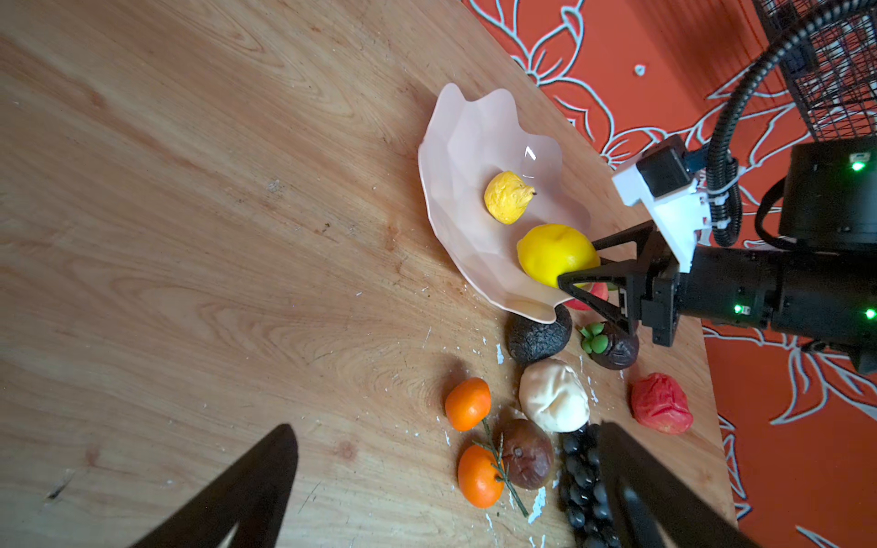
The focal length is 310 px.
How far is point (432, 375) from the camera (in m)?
0.28
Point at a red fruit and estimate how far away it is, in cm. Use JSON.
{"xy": [659, 402], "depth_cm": 41.5}
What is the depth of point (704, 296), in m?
0.25
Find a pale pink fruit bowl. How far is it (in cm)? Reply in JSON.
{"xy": [476, 143], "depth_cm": 36.7}
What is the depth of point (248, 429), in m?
0.19
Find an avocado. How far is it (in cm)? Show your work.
Position in the image: (537, 341)
Opposite edges: (507, 343), (571, 329)
Apparent size = √((571 − 507)² + (343 − 329)²) = 66 px
True size ≈ 6.8 cm
Distance = focal length × true size ÷ apparent size = 310 × 6.8 ÷ 66 = 31.9 cm
